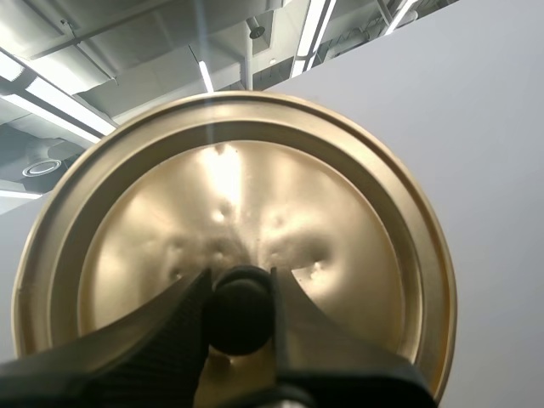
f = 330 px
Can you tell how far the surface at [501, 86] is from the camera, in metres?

About 0.314 m from the camera.

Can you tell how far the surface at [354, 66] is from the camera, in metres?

About 0.322 m from the camera.

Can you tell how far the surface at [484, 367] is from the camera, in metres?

About 0.282 m from the camera.

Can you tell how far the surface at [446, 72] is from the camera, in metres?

About 0.319 m from the camera.

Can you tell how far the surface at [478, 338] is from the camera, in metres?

About 0.286 m from the camera.

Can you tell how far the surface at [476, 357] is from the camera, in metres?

About 0.283 m from the camera.

